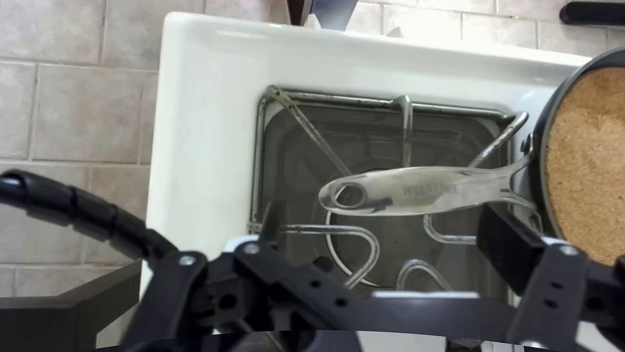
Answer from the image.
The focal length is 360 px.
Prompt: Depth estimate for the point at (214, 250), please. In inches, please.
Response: The depth is 10.8 inches.

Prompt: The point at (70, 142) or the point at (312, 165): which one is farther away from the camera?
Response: My answer is the point at (70, 142).

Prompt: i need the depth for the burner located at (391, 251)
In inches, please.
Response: The burner located at (391, 251) sits about 11.6 inches away.

